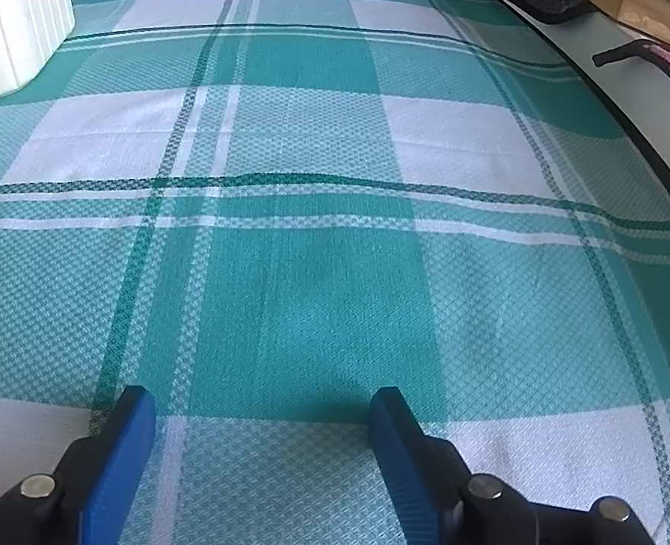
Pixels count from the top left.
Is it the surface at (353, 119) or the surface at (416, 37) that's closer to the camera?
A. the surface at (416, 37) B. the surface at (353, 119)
B
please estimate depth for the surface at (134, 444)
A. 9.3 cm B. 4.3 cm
A
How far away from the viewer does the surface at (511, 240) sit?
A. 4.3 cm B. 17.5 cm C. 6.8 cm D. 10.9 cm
B
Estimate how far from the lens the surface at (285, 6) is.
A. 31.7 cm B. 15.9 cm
A
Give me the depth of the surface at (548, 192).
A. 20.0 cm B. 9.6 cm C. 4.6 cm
A
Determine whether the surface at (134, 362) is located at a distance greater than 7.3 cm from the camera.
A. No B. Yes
B
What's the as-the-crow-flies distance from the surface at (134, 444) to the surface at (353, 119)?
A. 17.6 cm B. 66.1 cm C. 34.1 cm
A
